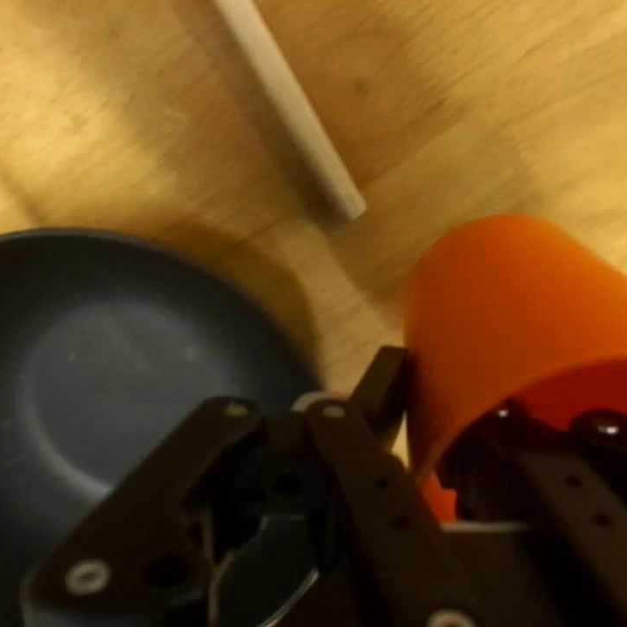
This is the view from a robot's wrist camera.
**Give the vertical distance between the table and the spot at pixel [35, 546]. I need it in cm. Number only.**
2.3

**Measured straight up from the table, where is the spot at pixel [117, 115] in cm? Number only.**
0.0

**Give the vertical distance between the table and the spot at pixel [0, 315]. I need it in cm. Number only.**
2.3

